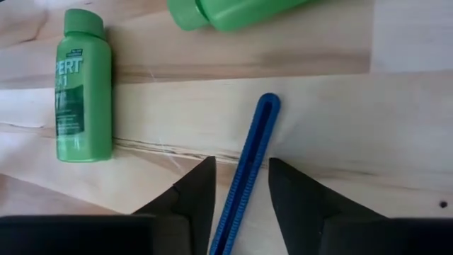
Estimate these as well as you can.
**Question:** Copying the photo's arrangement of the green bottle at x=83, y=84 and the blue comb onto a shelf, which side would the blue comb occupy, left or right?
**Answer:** Right

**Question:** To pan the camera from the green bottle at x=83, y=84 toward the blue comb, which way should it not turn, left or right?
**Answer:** Left

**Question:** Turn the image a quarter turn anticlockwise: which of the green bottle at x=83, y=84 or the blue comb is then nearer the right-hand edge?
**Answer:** The blue comb

